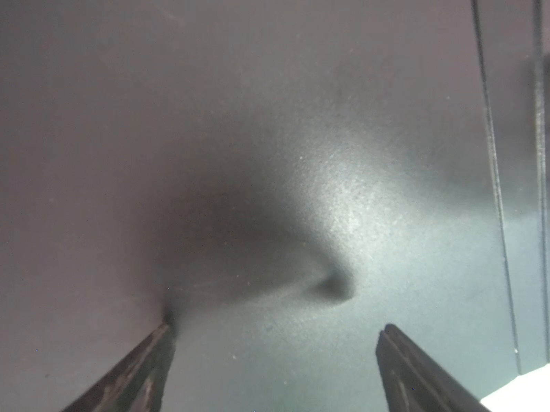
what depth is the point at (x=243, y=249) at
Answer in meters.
0.089 m
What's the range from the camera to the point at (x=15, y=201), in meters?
0.068 m
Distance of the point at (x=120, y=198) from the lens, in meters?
0.074 m
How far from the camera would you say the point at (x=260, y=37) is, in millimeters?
65 mm
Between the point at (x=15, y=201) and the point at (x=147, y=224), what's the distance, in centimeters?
3.6 cm
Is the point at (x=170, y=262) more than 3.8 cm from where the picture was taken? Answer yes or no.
yes
